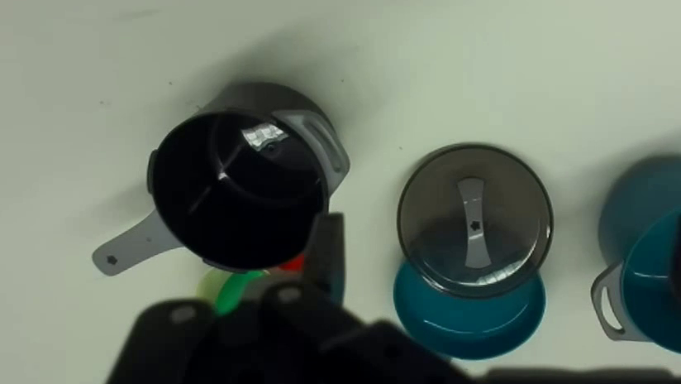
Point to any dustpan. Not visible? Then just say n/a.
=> n/a
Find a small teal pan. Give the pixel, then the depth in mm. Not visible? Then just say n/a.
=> 470,327, 491 mm
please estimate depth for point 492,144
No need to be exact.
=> That's 432 mm.
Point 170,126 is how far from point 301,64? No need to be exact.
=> I get 116 mm.
